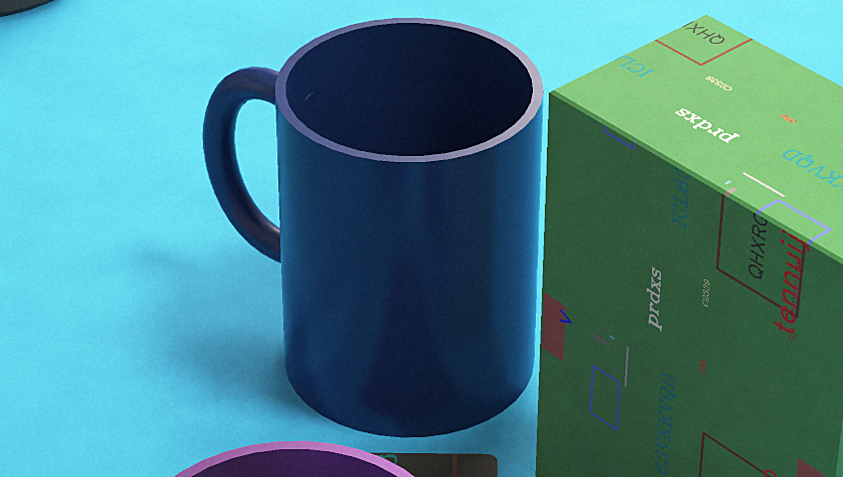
Work out how much farther the point at [151, 415] lies from the camera than the point at [618, 77] does. Use m. Just the number.
=> 0.12
Camera-to-point at [820, 187] range? Use m. Just the number.
=> 0.64
Is the point at [74, 207] further back in the scene than the mug located at [393, 232]?
=> Yes
Compute the depth of the point at [780, 119] in camera coordinates. Use m. Just the number.
=> 0.66
What's the depth of the point at [676, 124] in this frame? Use m. Just the number.
=> 0.66
